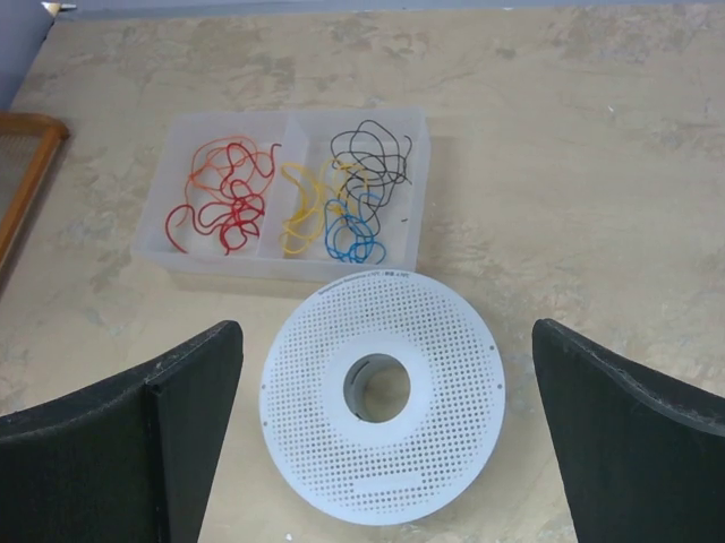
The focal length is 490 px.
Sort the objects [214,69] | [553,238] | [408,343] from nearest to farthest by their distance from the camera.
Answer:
[408,343] → [553,238] → [214,69]

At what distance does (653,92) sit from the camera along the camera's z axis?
1.602ft

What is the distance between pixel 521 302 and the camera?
0.447 meters

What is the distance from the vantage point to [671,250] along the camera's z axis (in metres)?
0.428

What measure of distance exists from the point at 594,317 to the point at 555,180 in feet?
0.473

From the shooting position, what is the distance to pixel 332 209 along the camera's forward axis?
1.731 feet

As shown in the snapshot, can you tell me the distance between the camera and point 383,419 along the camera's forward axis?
0.433 metres

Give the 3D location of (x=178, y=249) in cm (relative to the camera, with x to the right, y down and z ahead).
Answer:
(-20.6, -2.5, 56.7)

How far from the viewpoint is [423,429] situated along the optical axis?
0.369 meters

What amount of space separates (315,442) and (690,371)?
31.4 centimetres

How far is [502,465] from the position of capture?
15.87 inches

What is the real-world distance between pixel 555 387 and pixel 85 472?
106mm

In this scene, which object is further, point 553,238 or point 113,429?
point 553,238

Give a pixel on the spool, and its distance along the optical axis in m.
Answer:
(383, 390), 0.441 m

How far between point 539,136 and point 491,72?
10.2 cm

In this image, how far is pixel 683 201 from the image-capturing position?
440 millimetres

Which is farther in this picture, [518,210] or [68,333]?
[68,333]

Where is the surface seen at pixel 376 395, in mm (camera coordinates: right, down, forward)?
(13, 112, 443)
